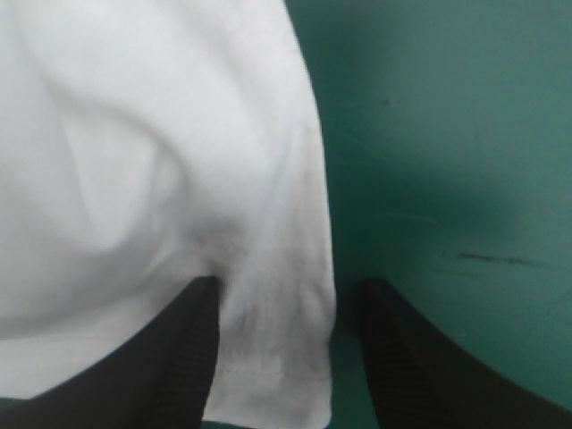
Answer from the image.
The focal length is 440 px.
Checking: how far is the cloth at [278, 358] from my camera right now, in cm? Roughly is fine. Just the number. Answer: 12
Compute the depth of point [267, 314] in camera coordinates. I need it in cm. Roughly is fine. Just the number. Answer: 12
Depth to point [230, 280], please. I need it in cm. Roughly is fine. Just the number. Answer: 12
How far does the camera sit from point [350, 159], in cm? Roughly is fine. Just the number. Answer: 10
